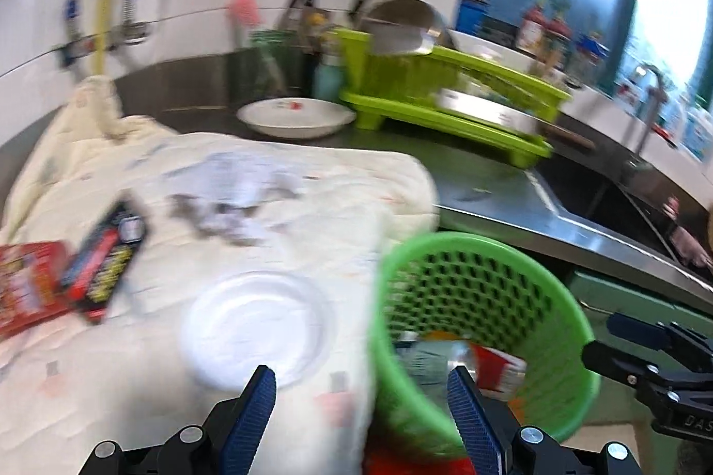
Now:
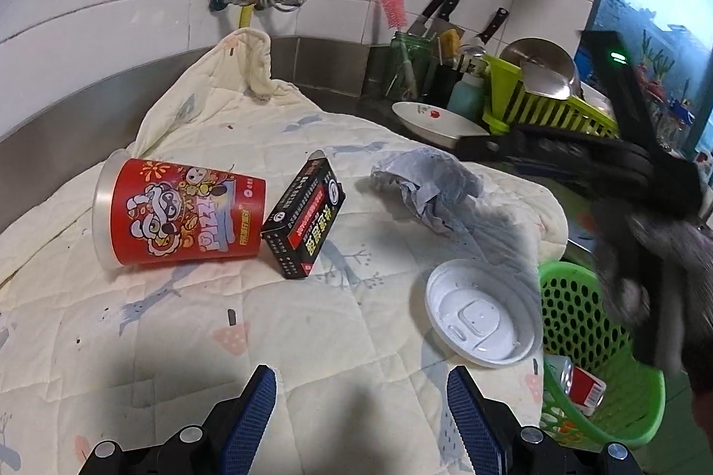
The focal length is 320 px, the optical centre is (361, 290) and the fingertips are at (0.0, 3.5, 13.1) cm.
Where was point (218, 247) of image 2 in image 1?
[36, 310]
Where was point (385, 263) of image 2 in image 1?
[172, 291]
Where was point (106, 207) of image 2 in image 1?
out of view
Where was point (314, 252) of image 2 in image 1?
[101, 297]
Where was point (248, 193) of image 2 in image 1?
[43, 260]
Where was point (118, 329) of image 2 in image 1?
out of view
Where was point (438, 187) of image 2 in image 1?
[227, 193]
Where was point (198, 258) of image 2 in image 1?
[35, 321]
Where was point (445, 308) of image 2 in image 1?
[218, 330]
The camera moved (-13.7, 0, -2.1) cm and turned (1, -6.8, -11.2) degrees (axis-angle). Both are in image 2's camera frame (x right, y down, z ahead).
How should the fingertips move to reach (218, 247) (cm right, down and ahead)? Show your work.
Same point in image 1: (36, 310)
Lens distortion: too large to triangulate
Estimated depth ~ 19.4 cm
Right of the camera ~ -9.4 cm
Down from the camera ~ -2.8 cm
Offset = (right, down, depth) - fingertips = (-9.4, -2.8, 19.4) - (0.0, 3.5, 13.1) = (-9.4, -6.3, 6.3) cm
Between the fingers? no
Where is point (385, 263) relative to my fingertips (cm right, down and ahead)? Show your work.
Same point in image 1: (172, 291)
Lens distortion: too large to triangulate
Estimated depth ~ 25.2 cm
Right of the camera = (x - centre x) * depth / focal length = (385 - 361) * 25.2 / 320 = 1.9 cm
Down from the camera = (y - centre y) * depth / focal length = (263 - 290) * 25.2 / 320 = -2.1 cm
Offset = (right, down, depth) - fingertips = (1.9, -2.1, 25.2) - (0.0, 3.5, 13.1) = (1.9, -5.6, 12.1) cm
Between the fingers? no
